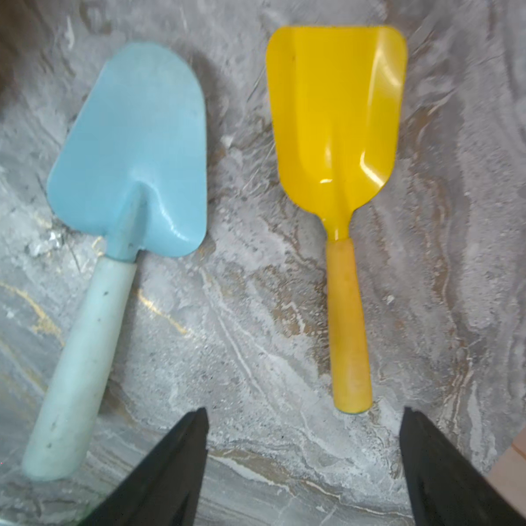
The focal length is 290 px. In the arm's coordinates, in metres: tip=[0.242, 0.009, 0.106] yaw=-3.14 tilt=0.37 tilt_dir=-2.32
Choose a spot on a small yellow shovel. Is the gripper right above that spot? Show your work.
Small yellow shovel: at (335, 127)
Where the gripper would land: (269, 311)
Offset right in the picture ≈ 0.037 m
Offset up in the picture ≈ 0.104 m
Picture right, in the arm's axes = (cos(yaw), sin(yaw)) = (cos(-3.14), sin(-3.14)) = (-1.000, -0.002)
Picture up, in the arm's axes = (-sin(yaw), cos(yaw)) = (0.002, -1.000)
Move = offset right · picture right + offset up · picture up = 0.037 · (-1.000, -0.002) + 0.104 · (0.002, -1.000) = (-0.037, -0.104) m
New position = tip + move = (0.242, 0.009) + (-0.037, -0.104) = (0.205, -0.095) m
Distance to move = √((-0.037)² + (-0.104)²) = 0.110 m
Lined up (within 0.02 m)? 0.110 ≥ 0.02, so no
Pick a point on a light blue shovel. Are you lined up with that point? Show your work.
Light blue shovel: at (134, 151)
Where the gripper would land: (269, 311)
Offset right in the picture ≈ -0.067 m
Offset up in the picture ≈ 0.088 m
Picture right, in the arm's axes = (cos(yaw), sin(yaw)) = (cos(-3.14), sin(-3.14)) = (-1.000, -0.002)
Picture up, in the arm's axes = (-sin(yaw), cos(yaw)) = (0.002, -1.000)
Move = offset right · picture right + offset up · picture up = -0.067 · (-1.000, -0.002) + 0.088 · (0.002, -1.000) = (0.067, -0.088) m
New position = tip + move = (0.242, 0.009) + (0.067, -0.088) = (0.309, -0.079) m
Distance to move = √(0.067² + (-0.088)²) = 0.111 m
Lined up (within 0.02 m)? 0.111 ≥ 0.02, so no
